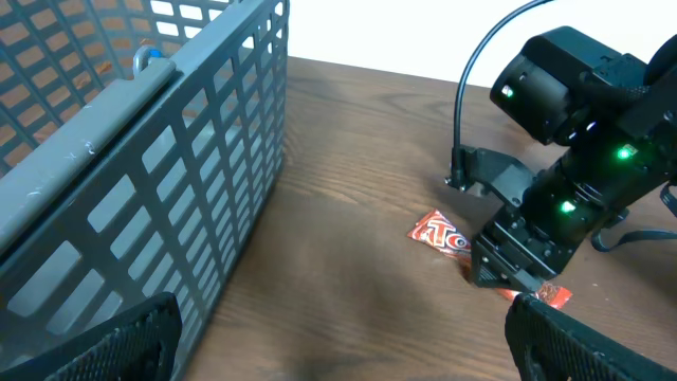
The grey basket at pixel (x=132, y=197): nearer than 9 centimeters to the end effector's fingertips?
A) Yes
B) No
B)
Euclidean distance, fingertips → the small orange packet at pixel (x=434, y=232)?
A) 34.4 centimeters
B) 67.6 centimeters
A)
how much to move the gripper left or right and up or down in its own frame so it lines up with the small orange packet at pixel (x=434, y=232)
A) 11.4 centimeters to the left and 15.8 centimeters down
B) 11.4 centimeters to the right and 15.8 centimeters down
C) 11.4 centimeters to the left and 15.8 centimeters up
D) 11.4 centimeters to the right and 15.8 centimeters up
B)
